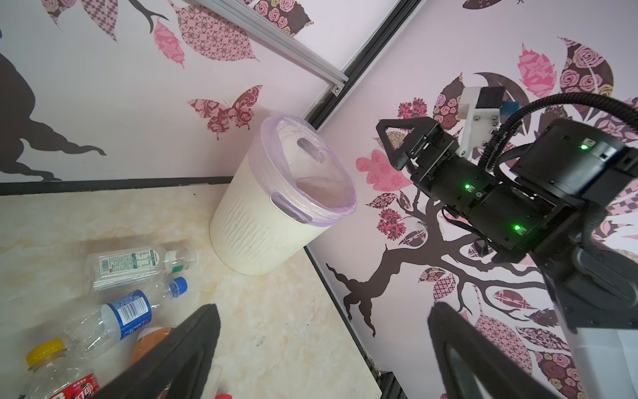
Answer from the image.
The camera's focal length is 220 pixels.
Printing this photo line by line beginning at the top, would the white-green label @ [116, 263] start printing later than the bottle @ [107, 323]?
no
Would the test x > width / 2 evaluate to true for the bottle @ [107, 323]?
no
